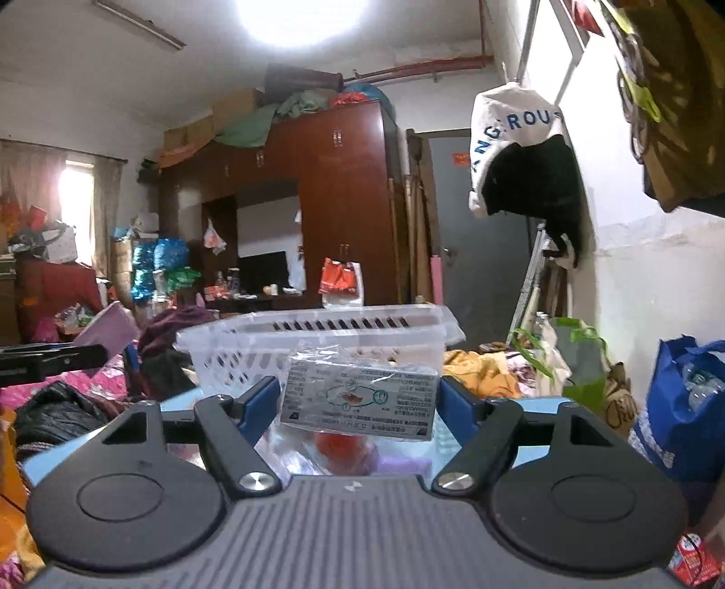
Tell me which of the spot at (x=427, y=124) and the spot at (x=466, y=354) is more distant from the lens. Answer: the spot at (x=427, y=124)
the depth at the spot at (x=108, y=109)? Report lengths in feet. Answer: 8.8 feet
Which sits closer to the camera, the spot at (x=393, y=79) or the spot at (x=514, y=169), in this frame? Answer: the spot at (x=514, y=169)
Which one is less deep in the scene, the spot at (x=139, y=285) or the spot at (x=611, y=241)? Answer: the spot at (x=611, y=241)
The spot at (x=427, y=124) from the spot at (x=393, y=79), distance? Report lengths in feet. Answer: 2.1 feet
